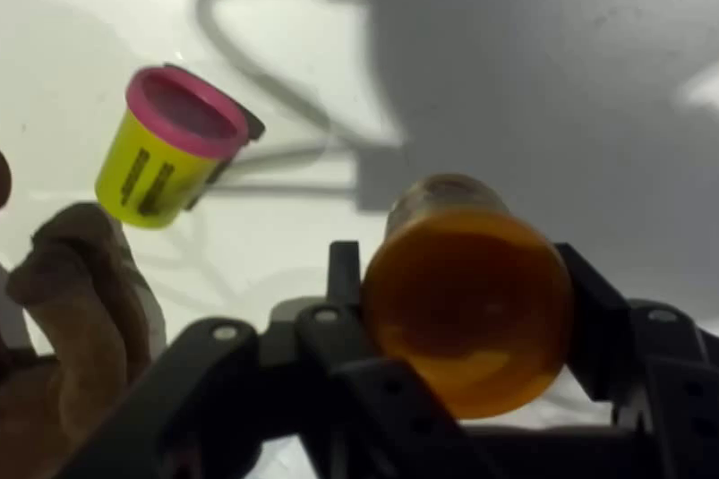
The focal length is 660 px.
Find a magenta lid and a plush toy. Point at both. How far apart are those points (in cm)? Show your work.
Magenta lid: at (176, 104), depth ≈ 25.9 cm
Plush toy: at (10, 404), depth ≈ 30.2 cm
Difference across the image ≈ 15.8 cm
Depth difference = 30.2 - 25.9 = 4.3 cm
Distance = √(difference across the image² + depth difference²) = √(15.8² + 4.3²) = 16.4 cm
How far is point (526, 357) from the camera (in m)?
0.147
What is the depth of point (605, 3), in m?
0.273
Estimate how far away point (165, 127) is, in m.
0.248
